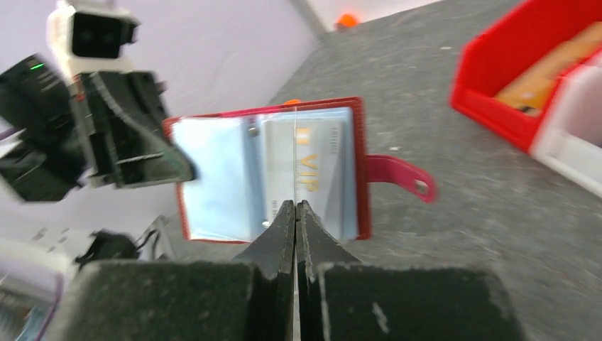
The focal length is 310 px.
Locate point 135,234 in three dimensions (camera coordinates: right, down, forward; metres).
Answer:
(-0.433, 0.167, 0.805)

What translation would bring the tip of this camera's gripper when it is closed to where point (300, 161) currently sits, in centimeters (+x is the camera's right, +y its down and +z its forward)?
(0.2, -2.4, 7.1)

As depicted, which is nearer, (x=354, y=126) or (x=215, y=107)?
(x=354, y=126)

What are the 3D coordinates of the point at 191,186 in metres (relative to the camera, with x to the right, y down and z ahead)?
(-0.085, 0.012, 0.241)

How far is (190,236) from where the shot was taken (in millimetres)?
254

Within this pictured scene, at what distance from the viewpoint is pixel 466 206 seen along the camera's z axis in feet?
0.97

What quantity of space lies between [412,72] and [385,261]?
32.4 cm

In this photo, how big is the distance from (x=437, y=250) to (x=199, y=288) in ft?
0.97

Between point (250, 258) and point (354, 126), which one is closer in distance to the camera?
point (250, 258)

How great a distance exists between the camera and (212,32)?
2.616 feet

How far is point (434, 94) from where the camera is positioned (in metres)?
0.43

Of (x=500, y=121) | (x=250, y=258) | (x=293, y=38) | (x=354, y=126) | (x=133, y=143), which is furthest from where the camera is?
(x=293, y=38)

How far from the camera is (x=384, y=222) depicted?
0.34m

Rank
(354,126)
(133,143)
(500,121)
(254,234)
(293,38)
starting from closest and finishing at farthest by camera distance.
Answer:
(354,126)
(254,234)
(133,143)
(500,121)
(293,38)

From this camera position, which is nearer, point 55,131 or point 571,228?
point 571,228

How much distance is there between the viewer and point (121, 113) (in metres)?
0.24

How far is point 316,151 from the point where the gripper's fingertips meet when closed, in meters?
0.07

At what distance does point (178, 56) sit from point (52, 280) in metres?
0.62

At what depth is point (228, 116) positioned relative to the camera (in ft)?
0.70

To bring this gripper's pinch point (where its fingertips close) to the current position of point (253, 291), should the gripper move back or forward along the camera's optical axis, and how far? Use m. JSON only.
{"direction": "back", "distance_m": 0.113}

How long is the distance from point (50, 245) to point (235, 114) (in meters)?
0.42

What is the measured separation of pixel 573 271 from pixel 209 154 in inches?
10.74

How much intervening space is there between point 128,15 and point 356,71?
1.471 ft

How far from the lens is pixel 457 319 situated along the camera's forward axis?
3.1cm

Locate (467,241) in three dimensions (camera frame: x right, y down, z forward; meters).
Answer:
(0.151, 0.063, 0.274)

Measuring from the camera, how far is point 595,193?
0.700 ft

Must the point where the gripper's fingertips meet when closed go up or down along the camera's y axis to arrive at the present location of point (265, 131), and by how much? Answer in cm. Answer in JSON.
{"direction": "up", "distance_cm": 4.5}
